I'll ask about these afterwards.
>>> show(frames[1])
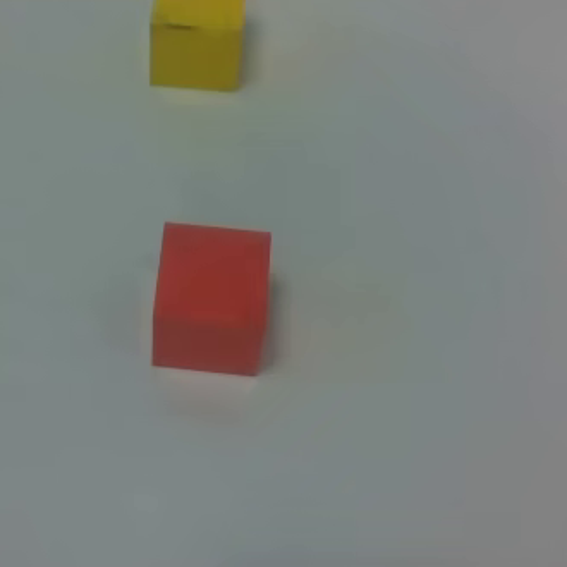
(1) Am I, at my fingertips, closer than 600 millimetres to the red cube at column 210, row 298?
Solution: Yes.
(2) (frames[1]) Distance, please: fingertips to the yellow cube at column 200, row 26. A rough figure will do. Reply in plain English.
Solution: Measured at the fingertips, my distance to the yellow cube at column 200, row 26 is 355 millimetres.
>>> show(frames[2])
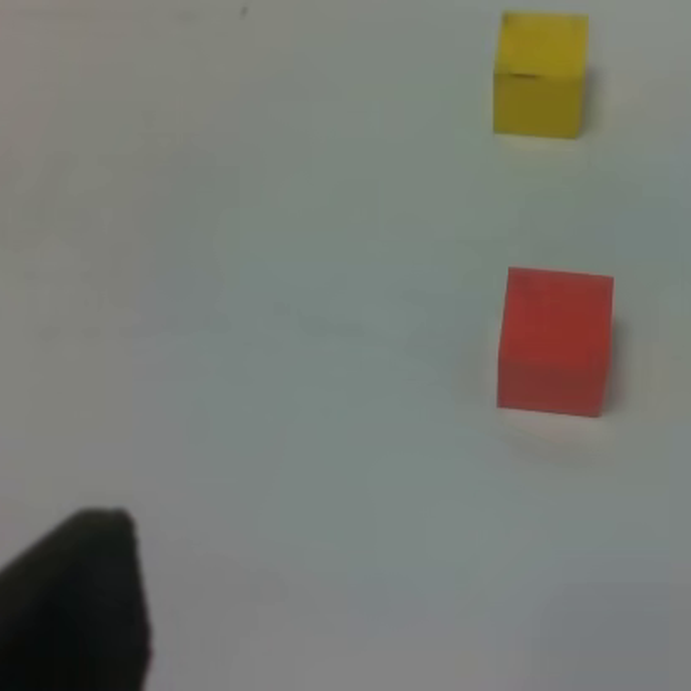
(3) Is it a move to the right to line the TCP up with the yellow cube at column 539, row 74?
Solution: Yes.
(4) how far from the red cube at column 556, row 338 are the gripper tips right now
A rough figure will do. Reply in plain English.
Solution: The red cube at column 556, row 338 sits 253 millimetres from the gripper's fingertips.
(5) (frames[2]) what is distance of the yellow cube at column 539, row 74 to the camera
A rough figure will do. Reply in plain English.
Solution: The scene depth at the yellow cube at column 539, row 74 is 451 millimetres.
